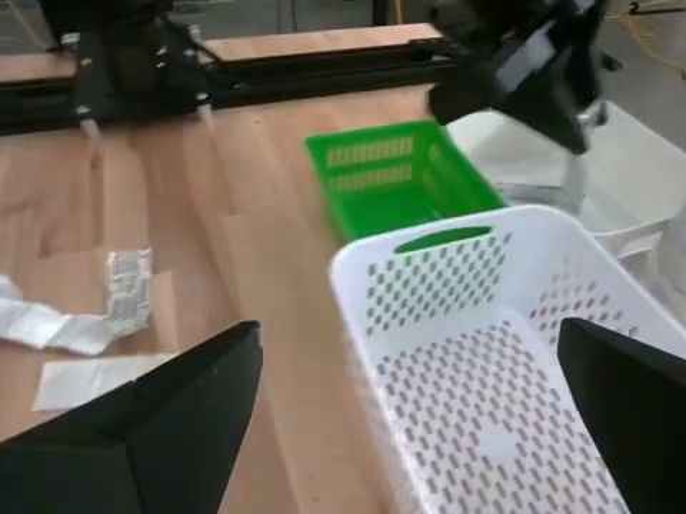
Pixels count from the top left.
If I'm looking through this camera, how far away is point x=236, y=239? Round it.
approximately 15 in
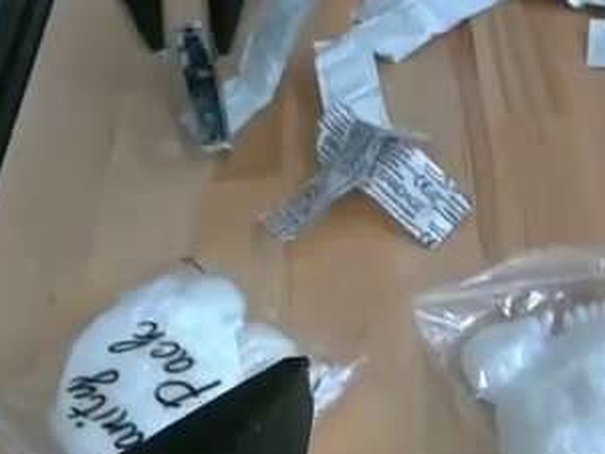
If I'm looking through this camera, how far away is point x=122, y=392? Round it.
approximately 9 in
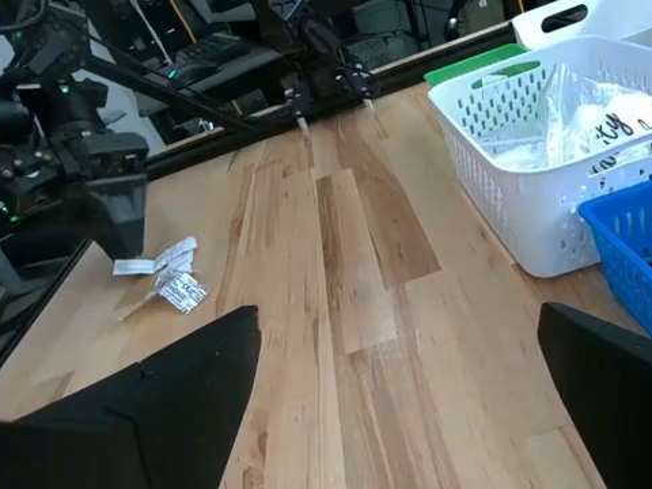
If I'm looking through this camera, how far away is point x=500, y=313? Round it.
approximately 10 in
